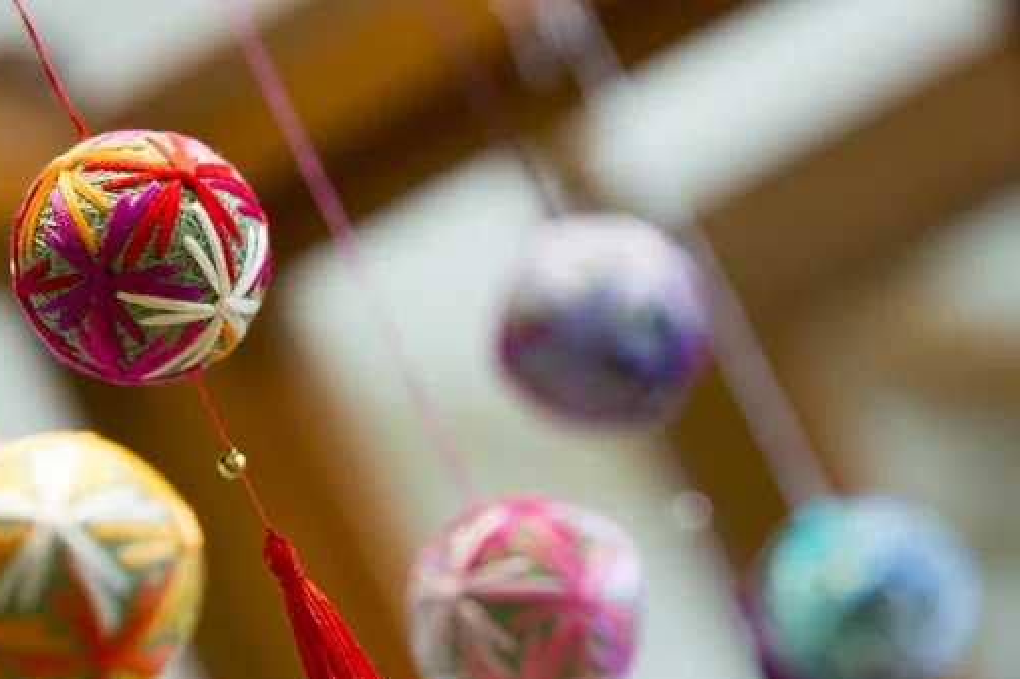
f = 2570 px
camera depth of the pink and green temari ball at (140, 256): 0.379 meters
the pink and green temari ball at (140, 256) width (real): 0.038 meters
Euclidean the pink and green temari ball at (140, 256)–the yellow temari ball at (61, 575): 0.051 meters
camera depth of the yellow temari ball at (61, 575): 0.392 meters
